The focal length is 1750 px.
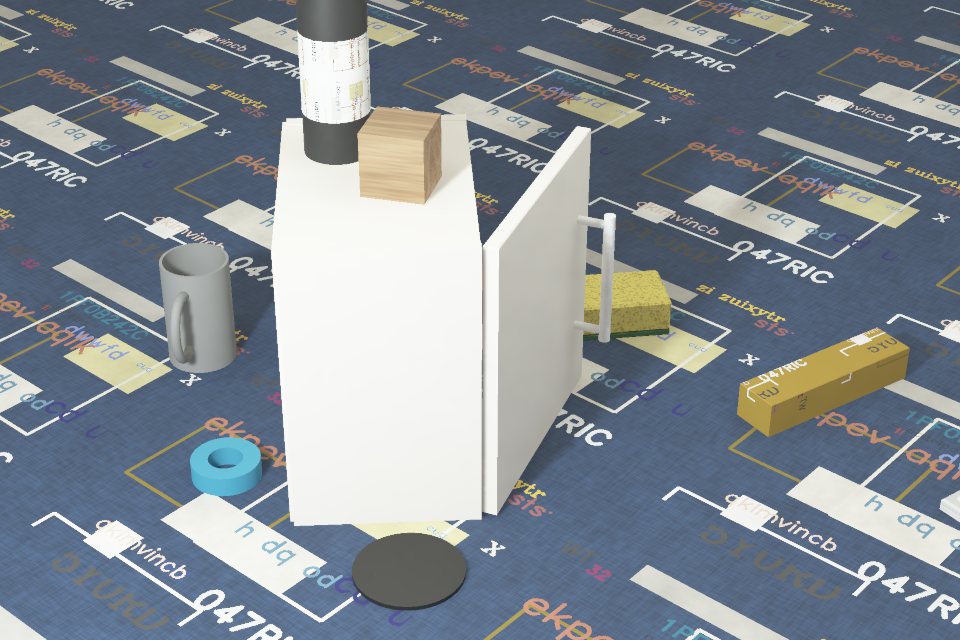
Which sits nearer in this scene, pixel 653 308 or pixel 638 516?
pixel 638 516

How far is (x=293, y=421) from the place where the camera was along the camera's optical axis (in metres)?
1.477

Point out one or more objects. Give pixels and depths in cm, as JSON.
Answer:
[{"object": "sponge", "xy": [630, 305], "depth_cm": 177.7}]

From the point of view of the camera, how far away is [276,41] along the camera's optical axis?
2.449m

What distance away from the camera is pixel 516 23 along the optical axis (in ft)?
8.219

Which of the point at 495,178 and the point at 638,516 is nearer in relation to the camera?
the point at 638,516

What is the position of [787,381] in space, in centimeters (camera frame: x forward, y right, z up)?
(166.3, 29.2, -5.8)

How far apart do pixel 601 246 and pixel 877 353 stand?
37.5 centimetres

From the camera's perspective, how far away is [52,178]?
209.6 centimetres

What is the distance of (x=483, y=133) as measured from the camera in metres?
2.201

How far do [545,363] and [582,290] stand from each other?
0.107 meters

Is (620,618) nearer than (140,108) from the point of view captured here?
Yes

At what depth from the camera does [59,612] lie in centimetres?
144.0

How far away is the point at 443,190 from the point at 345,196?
8.3 centimetres

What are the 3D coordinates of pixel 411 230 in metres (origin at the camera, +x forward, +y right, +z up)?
(1.426, -0.056, 0.073)

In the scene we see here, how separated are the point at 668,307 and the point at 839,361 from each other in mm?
188

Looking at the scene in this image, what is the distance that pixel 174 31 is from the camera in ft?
8.132

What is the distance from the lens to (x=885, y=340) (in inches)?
67.88
